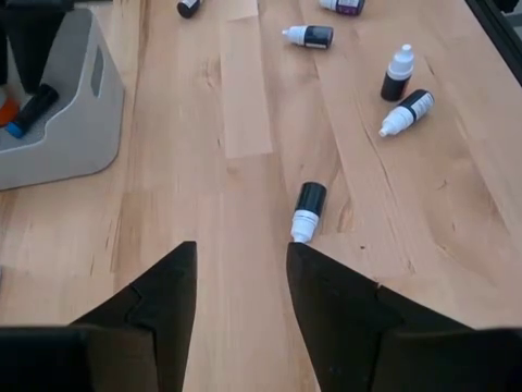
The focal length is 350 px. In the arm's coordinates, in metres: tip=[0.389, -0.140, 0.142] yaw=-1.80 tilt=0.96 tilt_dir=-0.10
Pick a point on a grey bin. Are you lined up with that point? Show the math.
Grey bin: at (67, 148)
Where the gripper would land if it went straight down: (269, 352)
Offset right in the picture ≈ -0.147 m
Offset up in the picture ≈ 0.151 m
Picture right, in the arm's axes = (cos(yaw), sin(yaw)) = (cos(-1.80), sin(-1.80)) = (-0.227, -0.974)
Picture up, in the arm's axes = (-sin(yaw), cos(yaw)) = (0.974, -0.227)
Move = offset right × picture right + offset up × picture up = -0.147 × (-0.227, -0.974) + 0.151 × (0.974, -0.227) = (0.180, 0.109) m
Target = tip + move = (0.389, -0.140) + (0.180, 0.109) = (0.569, -0.031) m
Distance to move = √(0.180² + 0.109²) = 0.210 m
Lined up (within 0.02 m)? 0.210 ≥ 0.02, so no
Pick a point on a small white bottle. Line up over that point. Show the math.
Small white bottle: at (313, 192)
Where the gripper would land if it went straight down: (269, 352)
Offset right in the picture ≈ 0.043 m
Offset up in the picture ≈ 0.102 m
Picture right, in the arm's axes = (cos(yaw), sin(yaw)) = (cos(-1.80), sin(-1.80)) = (-0.227, -0.974)
Picture up, in the arm's axes = (-sin(yaw), cos(yaw)) = (0.974, -0.227)
Move = offset right × picture right + offset up × picture up = 0.043 × (-0.227, -0.974) + 0.102 × (0.974, -0.227) = (0.090, -0.065) m
Target = tip + move = (0.389, -0.140) + (0.090, -0.065) = (0.479, -0.205) m
Distance to move = √(0.090² + (-0.065)²) = 0.111 m
Lined up before the move (within 0.02 m)? 0.111 ≥ 0.02, so no
